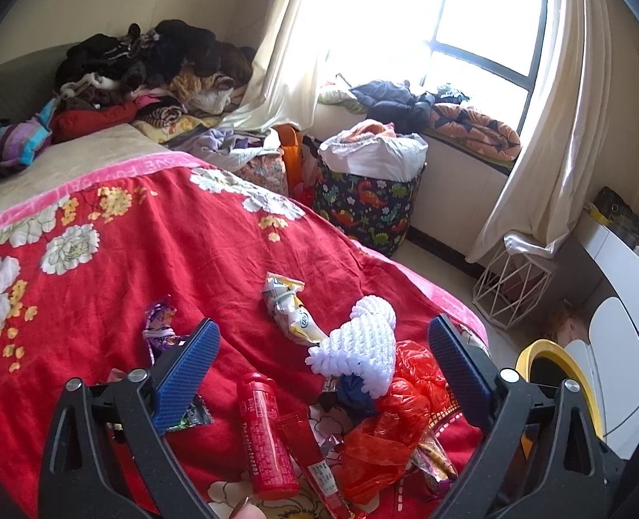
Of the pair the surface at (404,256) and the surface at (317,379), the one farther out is the surface at (404,256).
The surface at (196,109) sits 126.9 cm from the camera.
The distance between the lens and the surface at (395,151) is 100.9 cm.
